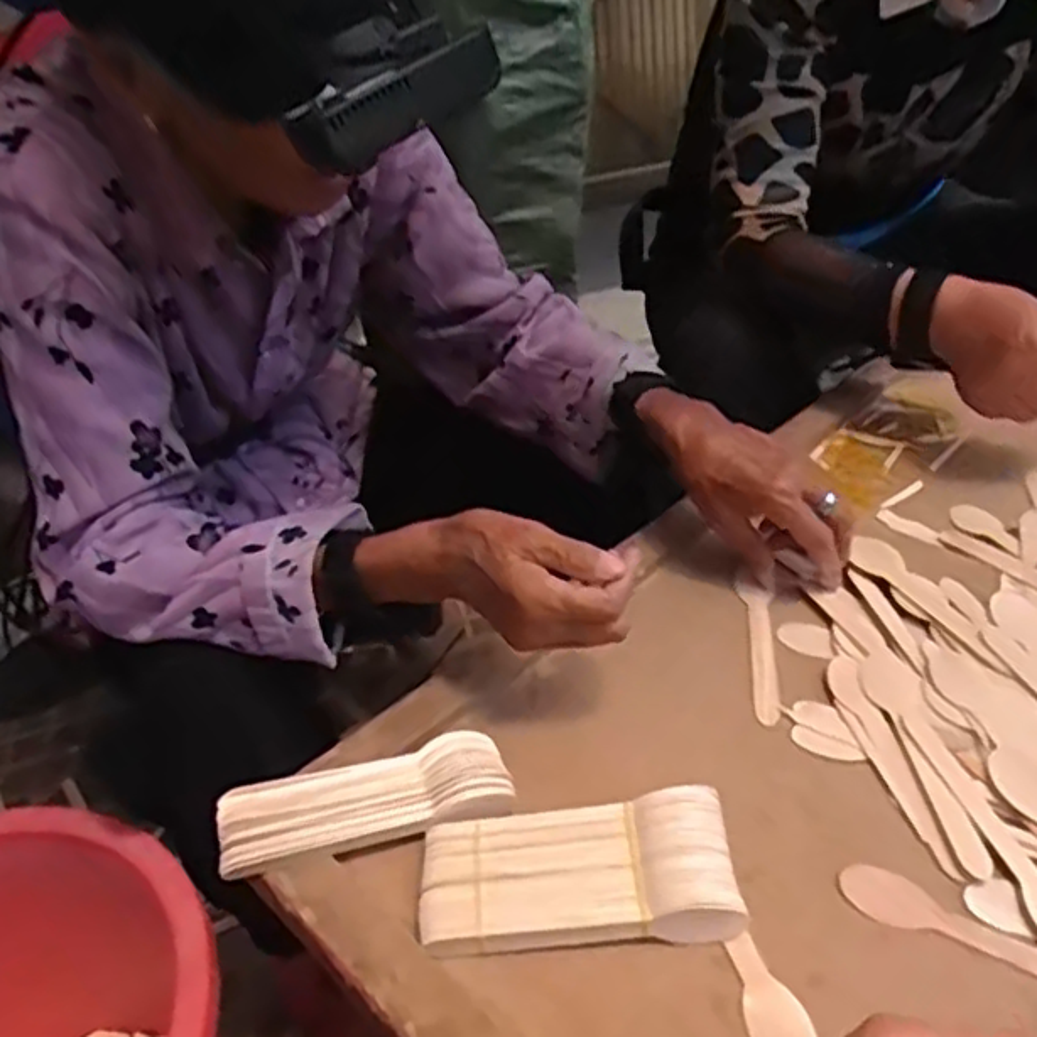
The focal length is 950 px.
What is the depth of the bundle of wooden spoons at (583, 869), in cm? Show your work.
Endpoints: (420, 878), (733, 863)
Actual size ≈ 16.0 cm
Size in the image = √((733 - 420)² + (878 - 863)²) = 313 px
Distance = focal length × actual size / size in the image = 950 × 16.0 / 313 = 48.6 cm
